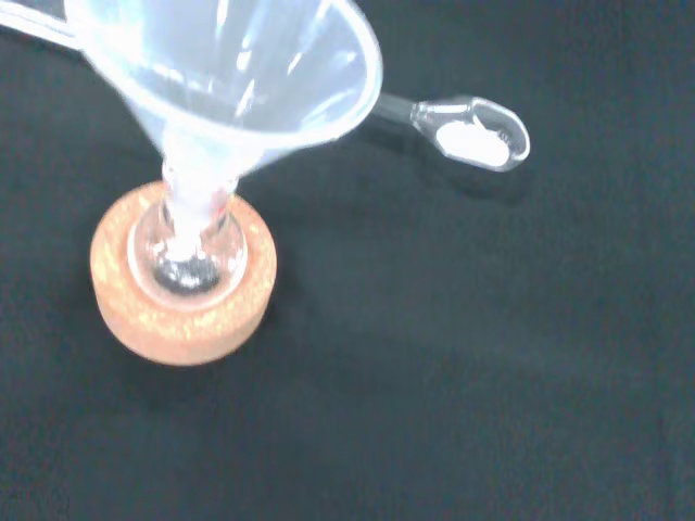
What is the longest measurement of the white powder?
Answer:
Maybe 45 mm.
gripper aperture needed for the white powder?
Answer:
Close to 24 mm.
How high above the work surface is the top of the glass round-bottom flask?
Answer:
It reaches 95 mm.
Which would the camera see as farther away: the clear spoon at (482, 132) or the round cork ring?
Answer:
The clear spoon, I'd say.
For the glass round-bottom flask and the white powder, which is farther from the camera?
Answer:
The white powder lies farther out.
